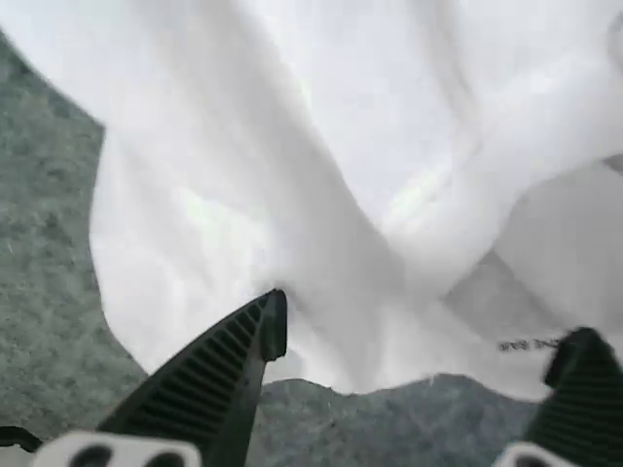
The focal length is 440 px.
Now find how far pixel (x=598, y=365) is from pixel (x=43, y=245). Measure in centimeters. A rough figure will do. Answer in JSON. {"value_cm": 17}
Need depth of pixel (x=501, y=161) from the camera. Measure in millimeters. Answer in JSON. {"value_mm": 130}
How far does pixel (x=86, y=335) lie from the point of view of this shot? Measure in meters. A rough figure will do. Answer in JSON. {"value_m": 0.17}
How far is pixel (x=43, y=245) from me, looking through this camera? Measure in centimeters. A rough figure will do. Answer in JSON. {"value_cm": 15}
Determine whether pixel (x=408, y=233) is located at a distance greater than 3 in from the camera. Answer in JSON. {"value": true}
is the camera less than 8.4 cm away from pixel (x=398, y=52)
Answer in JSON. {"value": false}
